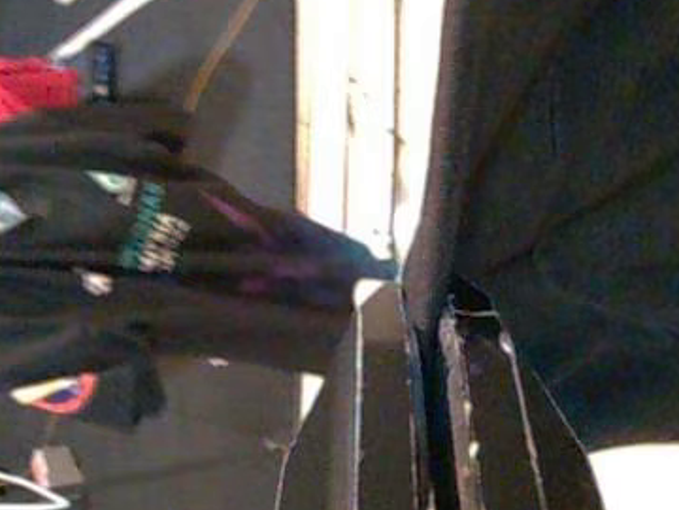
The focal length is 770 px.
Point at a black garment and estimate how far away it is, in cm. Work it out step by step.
Pixel: (136, 255)
Endpoints: (128, 107), (144, 367)
Apparent size = √((144 - 128)² + (367 - 107)²) = 260 px
Actual size ≈ 32.2 cm
Depth = focal length · actual size / apparent size = 770 · 32.2 / 260 = 95.4 cm
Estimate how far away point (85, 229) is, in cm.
87.4
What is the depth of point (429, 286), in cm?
9.2
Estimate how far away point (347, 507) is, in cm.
6.7
